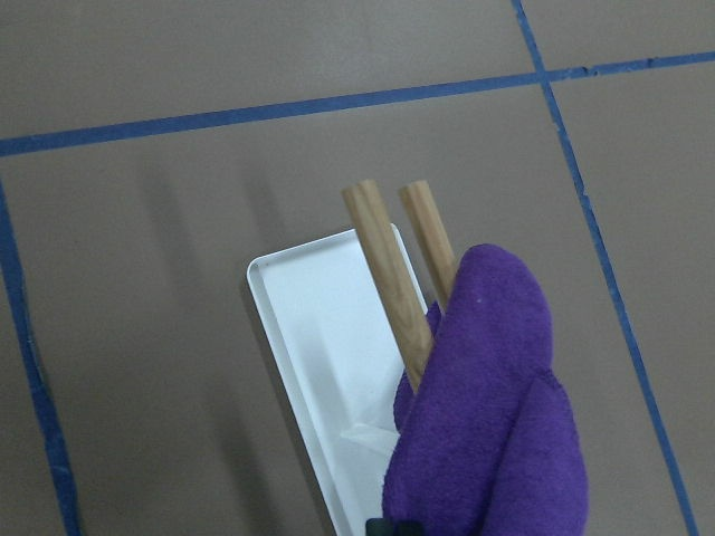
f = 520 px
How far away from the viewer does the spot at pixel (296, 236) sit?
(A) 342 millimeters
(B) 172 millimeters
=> (A)
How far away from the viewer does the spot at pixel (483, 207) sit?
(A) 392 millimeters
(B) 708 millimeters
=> (A)
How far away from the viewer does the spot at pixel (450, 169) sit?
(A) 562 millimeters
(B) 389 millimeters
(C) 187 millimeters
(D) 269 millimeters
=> (B)
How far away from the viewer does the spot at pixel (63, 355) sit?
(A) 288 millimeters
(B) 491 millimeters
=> (A)
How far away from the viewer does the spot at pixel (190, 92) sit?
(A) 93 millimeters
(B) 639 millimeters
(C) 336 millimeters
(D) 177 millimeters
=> (C)
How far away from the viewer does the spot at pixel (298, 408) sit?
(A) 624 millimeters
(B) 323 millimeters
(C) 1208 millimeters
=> (B)
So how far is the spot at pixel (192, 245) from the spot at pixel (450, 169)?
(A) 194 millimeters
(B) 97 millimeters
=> (A)
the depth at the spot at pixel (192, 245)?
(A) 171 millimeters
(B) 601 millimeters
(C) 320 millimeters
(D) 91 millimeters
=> (C)
